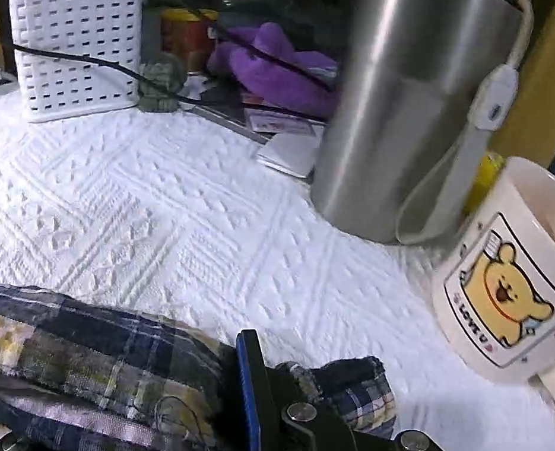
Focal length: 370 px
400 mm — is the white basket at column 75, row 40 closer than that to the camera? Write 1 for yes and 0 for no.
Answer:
1
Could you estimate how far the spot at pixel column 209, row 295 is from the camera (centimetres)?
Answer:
15.6 cm
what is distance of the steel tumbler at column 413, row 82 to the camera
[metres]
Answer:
0.141 m
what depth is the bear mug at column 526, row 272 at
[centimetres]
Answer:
12.8 cm
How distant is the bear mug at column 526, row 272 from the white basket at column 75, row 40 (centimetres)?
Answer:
28.6 cm
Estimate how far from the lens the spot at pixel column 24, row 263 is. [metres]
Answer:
0.141 m
